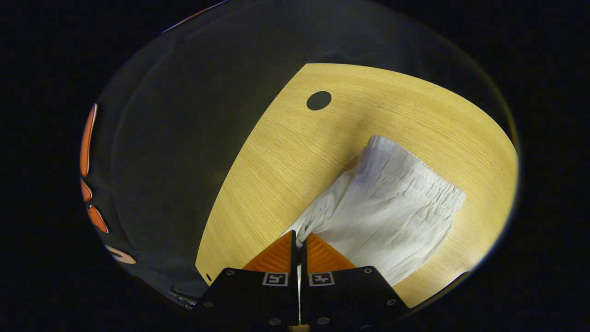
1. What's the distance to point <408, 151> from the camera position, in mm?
170
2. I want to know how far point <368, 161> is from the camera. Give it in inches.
7.2
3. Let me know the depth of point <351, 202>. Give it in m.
0.180
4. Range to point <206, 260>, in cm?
43.2
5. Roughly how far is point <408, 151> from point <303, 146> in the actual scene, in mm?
194
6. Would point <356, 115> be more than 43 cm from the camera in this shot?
no
